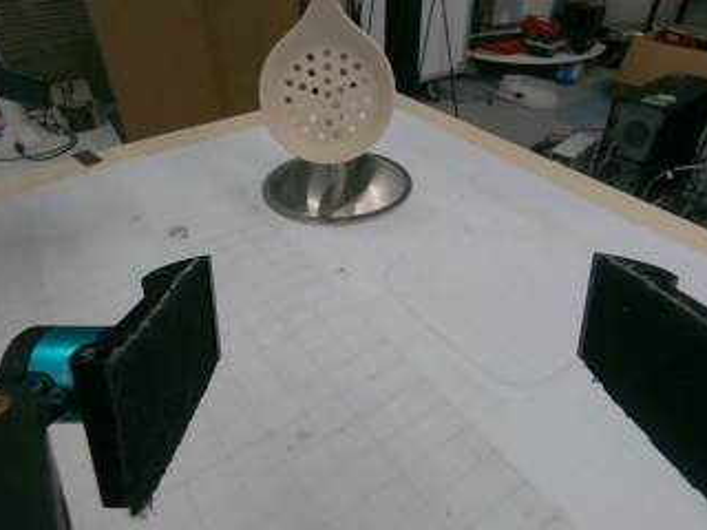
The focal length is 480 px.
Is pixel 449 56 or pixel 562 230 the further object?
pixel 449 56

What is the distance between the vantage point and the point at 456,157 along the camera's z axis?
525 millimetres

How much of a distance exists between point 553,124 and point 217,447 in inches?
92.43

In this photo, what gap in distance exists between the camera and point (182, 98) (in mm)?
1871

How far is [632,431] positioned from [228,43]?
1973 mm

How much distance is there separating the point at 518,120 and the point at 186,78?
4.904 ft

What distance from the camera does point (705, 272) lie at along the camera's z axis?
361 mm

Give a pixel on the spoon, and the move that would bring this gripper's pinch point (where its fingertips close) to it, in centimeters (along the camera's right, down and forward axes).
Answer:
(330, 82), offset (-2.8, -16.4, 30.2)

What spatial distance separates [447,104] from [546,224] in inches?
87.21

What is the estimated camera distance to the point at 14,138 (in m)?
1.95

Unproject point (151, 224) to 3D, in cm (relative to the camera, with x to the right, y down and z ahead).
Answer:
(-18.3, -3.7, 43.3)

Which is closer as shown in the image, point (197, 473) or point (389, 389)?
point (197, 473)

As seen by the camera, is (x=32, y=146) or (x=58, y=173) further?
(x=32, y=146)

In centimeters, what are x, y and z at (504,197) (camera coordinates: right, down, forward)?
(14.3, -6.4, 45.5)

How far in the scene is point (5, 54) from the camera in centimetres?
202.4

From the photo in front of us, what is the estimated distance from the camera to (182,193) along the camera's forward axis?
1.569 feet

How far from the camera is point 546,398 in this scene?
277 millimetres

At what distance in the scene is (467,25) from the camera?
248.8 centimetres
